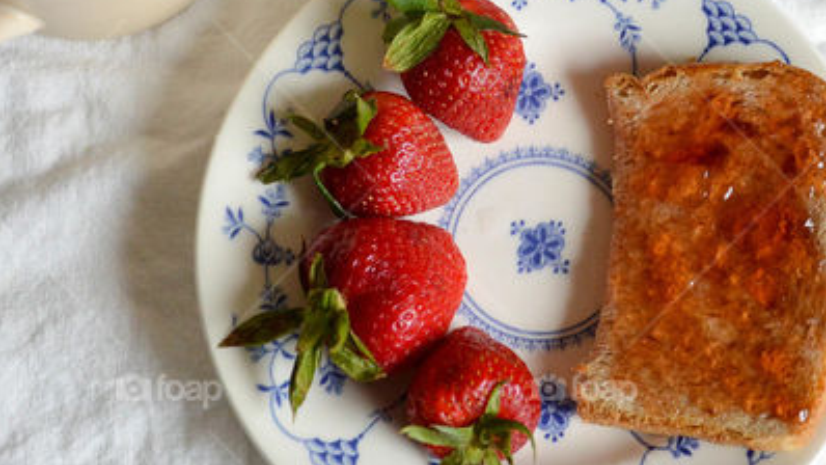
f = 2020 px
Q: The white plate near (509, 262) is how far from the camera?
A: Roughly 571 mm.
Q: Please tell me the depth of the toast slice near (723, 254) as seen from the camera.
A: Roughly 560 mm.
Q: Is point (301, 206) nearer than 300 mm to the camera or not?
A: Nope.
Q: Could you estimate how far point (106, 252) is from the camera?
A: Roughly 580 mm.
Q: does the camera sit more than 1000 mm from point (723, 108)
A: Nope.
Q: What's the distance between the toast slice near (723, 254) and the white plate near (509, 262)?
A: Roughly 61 mm.
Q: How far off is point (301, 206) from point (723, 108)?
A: Roughly 121 mm.
